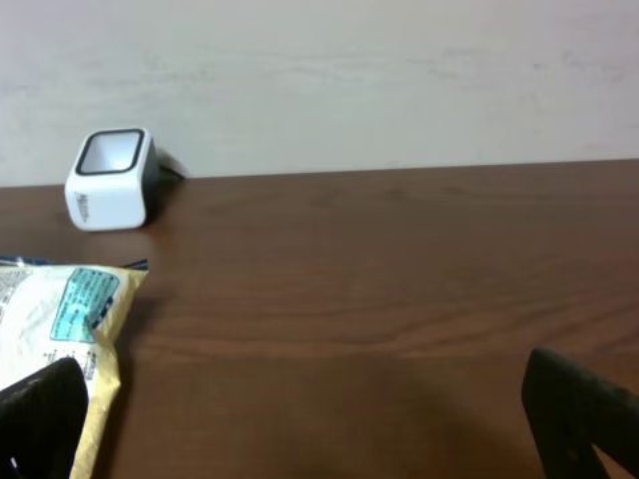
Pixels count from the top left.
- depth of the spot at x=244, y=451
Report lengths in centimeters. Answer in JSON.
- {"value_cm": 25.5}
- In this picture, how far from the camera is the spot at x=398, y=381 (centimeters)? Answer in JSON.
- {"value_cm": 29.8}
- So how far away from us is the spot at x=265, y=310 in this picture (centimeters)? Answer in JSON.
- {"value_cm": 36.4}
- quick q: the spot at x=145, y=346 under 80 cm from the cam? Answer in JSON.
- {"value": true}
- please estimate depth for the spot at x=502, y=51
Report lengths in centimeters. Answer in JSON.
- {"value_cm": 53.5}
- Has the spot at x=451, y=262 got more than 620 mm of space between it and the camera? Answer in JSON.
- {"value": false}
